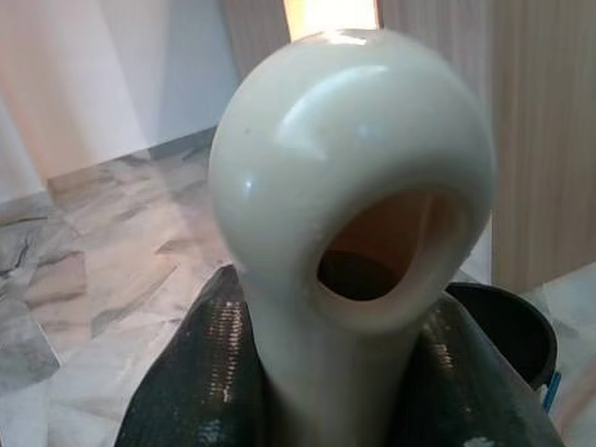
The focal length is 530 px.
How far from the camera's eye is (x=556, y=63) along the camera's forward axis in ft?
3.48

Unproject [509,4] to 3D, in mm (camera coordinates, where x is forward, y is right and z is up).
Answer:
(971, 378, 392)

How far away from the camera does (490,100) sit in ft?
3.44

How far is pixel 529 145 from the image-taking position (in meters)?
1.12

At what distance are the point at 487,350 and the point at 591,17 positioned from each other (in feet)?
3.89

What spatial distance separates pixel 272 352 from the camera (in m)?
0.06

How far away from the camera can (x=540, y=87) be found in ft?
3.51

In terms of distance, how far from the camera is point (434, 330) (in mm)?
72

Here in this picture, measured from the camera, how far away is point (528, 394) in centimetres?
7.6

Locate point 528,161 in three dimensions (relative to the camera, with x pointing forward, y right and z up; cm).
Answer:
(113.7, 48.9, 13.2)

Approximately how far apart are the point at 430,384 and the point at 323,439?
16mm

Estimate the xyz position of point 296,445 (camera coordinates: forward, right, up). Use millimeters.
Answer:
(71, 0, -31)

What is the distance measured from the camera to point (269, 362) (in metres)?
0.07

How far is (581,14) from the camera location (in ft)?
3.40
